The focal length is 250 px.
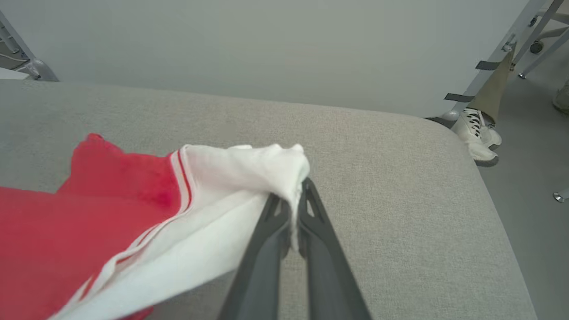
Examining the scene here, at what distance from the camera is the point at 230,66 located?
629 millimetres

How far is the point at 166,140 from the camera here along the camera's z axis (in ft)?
1.240

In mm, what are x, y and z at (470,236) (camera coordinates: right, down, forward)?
(238, 98, 318)

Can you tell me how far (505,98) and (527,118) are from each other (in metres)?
0.136

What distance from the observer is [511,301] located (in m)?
0.275

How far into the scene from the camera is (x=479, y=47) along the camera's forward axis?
50.9 cm

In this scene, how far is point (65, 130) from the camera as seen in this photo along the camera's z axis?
383 mm

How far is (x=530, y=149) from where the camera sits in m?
0.964

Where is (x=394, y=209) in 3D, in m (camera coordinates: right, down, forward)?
(0.144, 0.065, 0.331)

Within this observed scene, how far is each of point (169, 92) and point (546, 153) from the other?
1.343m

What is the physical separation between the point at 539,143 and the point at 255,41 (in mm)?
1194

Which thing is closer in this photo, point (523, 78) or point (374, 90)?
point (374, 90)

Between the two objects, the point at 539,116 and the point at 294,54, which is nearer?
the point at 294,54

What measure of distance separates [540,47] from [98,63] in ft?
7.118

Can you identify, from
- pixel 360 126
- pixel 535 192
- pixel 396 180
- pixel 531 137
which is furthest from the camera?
pixel 531 137

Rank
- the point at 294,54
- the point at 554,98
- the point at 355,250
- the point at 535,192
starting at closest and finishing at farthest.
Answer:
the point at 355,250 < the point at 294,54 < the point at 535,192 < the point at 554,98

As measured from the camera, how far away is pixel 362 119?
0.448 meters

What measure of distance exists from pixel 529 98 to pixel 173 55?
155.3 centimetres

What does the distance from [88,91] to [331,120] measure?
44.8 cm

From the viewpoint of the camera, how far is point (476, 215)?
0.339 metres

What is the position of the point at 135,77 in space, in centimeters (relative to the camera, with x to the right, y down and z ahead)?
(-41.9, -23.2, 70.2)

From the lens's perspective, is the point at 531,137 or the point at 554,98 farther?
the point at 554,98

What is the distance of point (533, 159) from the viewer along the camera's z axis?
3.066 feet
